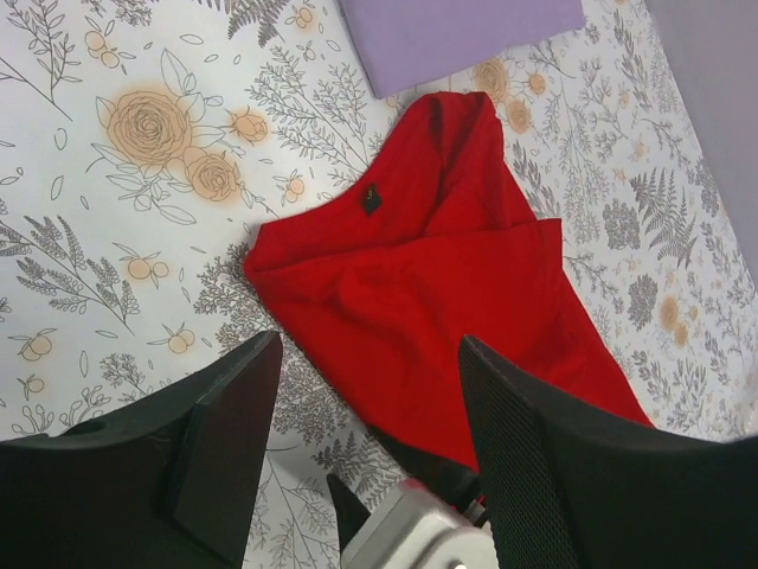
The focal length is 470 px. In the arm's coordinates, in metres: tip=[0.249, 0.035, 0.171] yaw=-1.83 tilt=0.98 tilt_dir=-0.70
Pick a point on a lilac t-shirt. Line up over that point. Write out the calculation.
Lilac t-shirt: at (411, 42)
Going straight down, the gripper lands at: (230, 312)
Offset right in the picture ≈ 0.118 m
Offset up in the picture ≈ 0.183 m
Picture right, in the arm's axes = (cos(yaw), sin(yaw)) = (cos(-1.83), sin(-1.83)) = (-0.256, -0.967)
Picture up, in the arm's axes = (-sin(yaw), cos(yaw)) = (0.967, -0.256)
Move = offset right × picture right + offset up × picture up = 0.118 × (-0.256, -0.967) + 0.183 × (0.967, -0.256) = (0.147, -0.161) m
New position = tip + move = (0.249, 0.035) + (0.147, -0.161) = (0.396, -0.126) m
Length of the move = √(0.147² + (-0.161)²) = 0.218 m
Already lined up (within 0.02 m)? 0.218 ≥ 0.02, so no
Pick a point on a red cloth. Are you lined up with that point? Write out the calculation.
Red cloth: at (377, 293)
Going straight down, the gripper lands at: (230, 312)
Offset right in the picture ≈ 0.096 m
Offset up in the picture ≈ 0.011 m
Picture right, in the arm's axes = (cos(yaw), sin(yaw)) = (cos(-1.83), sin(-1.83)) = (-0.256, -0.967)
Picture up, in the arm's axes = (-sin(yaw), cos(yaw)) = (0.967, -0.256)
Move = offset right × picture right + offset up × picture up = 0.096 × (-0.256, -0.967) + 0.011 × (0.967, -0.256) = (-0.014, -0.096) m
New position = tip + move = (0.249, 0.035) + (-0.014, -0.096) = (0.235, -0.061) m
Length of the move = √((-0.014)² + (-0.096)²) = 0.097 m
Lined up (within 0.02 m)? 0.097 ≥ 0.02, so no
